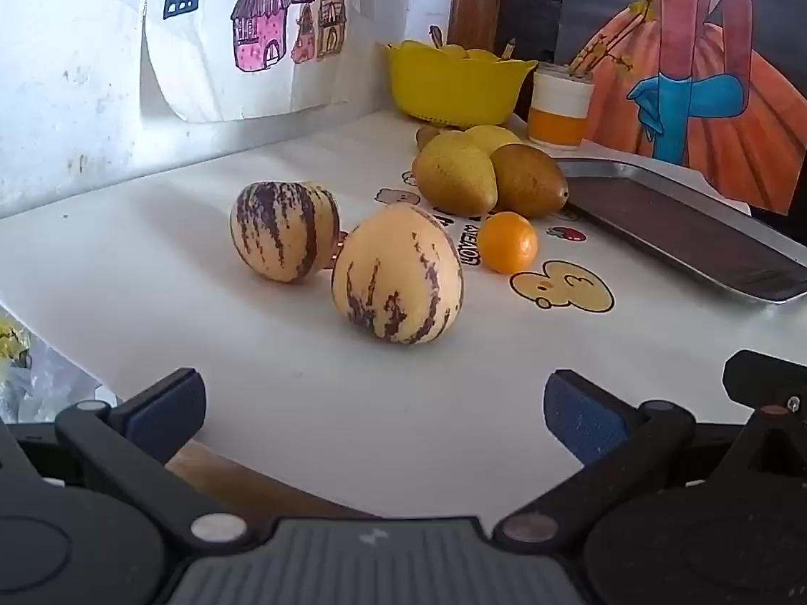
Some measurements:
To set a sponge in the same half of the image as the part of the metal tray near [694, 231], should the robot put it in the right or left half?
right
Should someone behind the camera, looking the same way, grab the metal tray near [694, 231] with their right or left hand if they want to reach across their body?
left
